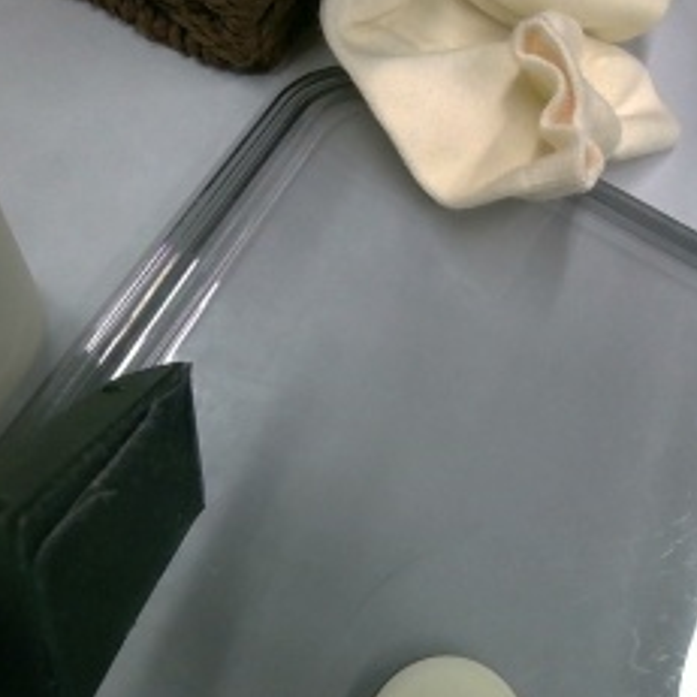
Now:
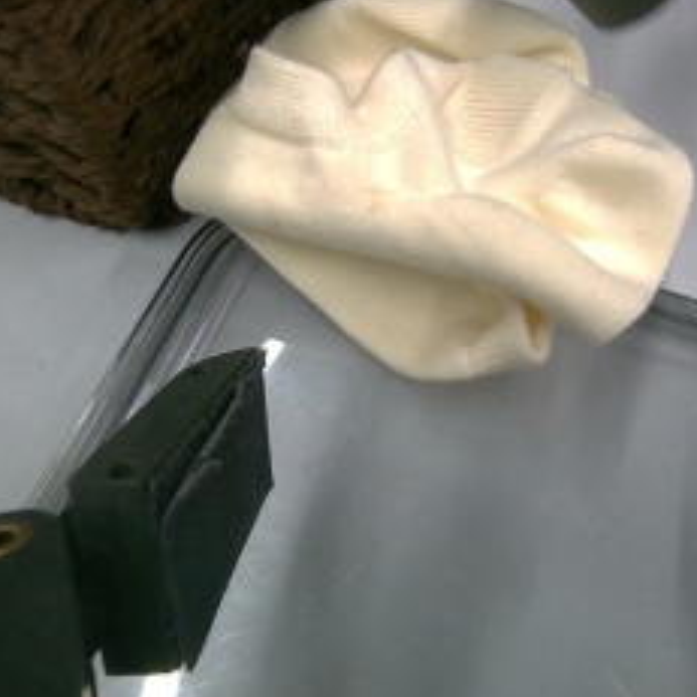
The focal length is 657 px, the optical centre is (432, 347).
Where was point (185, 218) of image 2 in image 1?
[283, 69]
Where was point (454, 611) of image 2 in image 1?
[478, 418]
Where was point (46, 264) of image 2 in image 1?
[152, 84]
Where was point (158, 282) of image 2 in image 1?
[251, 123]
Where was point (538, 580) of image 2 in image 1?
[543, 408]
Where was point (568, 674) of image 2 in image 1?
[559, 476]
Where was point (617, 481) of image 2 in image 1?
[609, 348]
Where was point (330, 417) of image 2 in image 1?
[392, 258]
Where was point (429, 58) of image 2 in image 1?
out of view
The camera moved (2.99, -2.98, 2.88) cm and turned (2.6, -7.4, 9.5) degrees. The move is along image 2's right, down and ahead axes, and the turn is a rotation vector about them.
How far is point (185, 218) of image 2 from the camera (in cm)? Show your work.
Match in image 1: (283, 69)
Lens distortion: small
Without the rotation = (283, 69) rotated by (-2.6, 7.4, -9.5) degrees = (332, 130)
Disparity in x = 332 - 185 = 147 px
Pixels from centre = 332 - 432 = -100 px
Depth = (focal length * move right - pixels from centre * move ahead) / disparity = (657 * 2.99 - (-100) * 2.88) / 147 = (1964.43 - (-288)) / 147 = 2252.43 / 147 = 15.3 cm
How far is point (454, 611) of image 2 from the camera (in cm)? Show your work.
Match in image 1: (478, 418)
Lens distortion: small
Without the rotation = (478, 418) rotated by (-2.6, 7.4, -9.5) degrees = (579, 434)
Disparity in y = 434 - 611 = -177 px
Pixels from centre = 434 - 347 = 87 px
Depth = (focal length * move down - pixels from centre * move ahead) / disparity = (657 * (-2.98) - 87 * 2.88) / (-177) = (-1957.86 - 250.56) / (-177) = -2208.42 / (-177) = 12.5 cm
